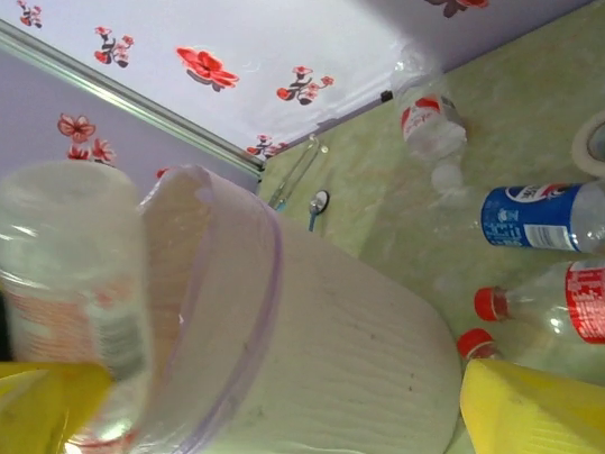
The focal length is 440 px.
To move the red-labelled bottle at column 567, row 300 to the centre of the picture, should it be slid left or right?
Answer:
left
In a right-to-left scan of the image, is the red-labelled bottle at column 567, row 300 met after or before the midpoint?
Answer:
before
